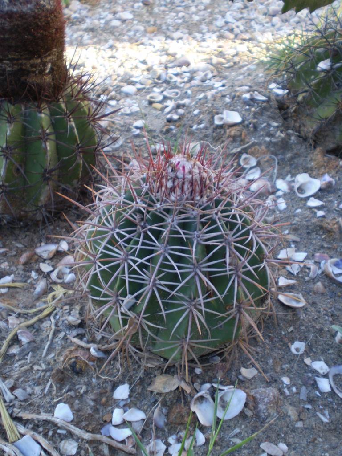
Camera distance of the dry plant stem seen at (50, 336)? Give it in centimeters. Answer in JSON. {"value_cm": 65.7}
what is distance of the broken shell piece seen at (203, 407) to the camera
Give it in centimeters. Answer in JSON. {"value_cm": 59.5}
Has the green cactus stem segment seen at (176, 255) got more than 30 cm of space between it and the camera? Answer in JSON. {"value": true}
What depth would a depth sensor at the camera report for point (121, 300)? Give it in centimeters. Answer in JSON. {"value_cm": 57.3}
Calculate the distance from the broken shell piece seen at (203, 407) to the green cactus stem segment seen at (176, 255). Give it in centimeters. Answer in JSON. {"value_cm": 13.3}
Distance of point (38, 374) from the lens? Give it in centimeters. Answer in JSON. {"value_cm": 62.6}
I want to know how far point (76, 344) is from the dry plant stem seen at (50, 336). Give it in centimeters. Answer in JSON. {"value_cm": 2.8}
